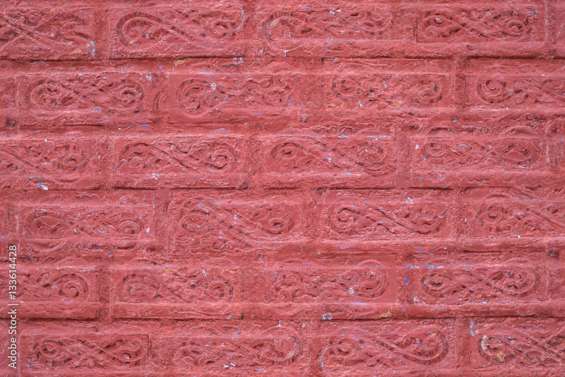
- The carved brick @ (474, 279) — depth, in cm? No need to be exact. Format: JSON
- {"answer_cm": 95}
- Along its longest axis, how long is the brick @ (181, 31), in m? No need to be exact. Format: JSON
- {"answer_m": 0.22}
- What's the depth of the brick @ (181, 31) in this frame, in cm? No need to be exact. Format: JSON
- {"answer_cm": 96}
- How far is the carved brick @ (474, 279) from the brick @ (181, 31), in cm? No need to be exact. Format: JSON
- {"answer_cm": 59}
